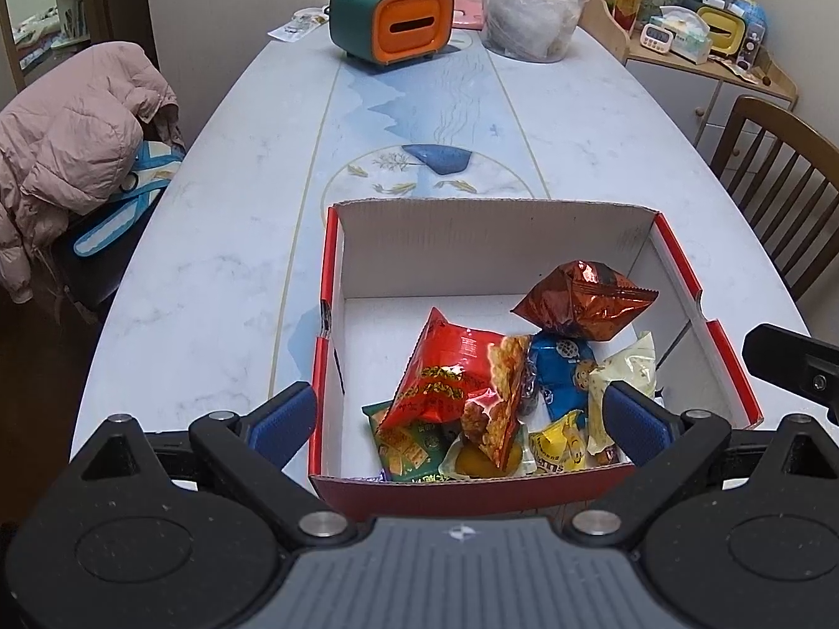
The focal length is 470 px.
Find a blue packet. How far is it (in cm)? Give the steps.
Position in the image: (560, 361)
Edges: (555, 334), (575, 409)
Size in the image = sqrt((575 - 555)^2 + (409 - 334)^2) = 78 px
True size: about 6.1 cm
Depth = focal length * true size / size in the image = 470 * 6.1 / 78 = 36.8 cm
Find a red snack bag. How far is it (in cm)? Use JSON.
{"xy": [584, 300], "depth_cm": 31.1}
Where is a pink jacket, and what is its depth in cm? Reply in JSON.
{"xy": [83, 140], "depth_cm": 72.0}
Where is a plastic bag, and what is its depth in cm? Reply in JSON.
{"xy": [533, 10], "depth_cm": 79.5}
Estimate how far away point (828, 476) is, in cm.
6.1
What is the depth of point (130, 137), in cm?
80.1
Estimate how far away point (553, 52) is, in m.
0.875
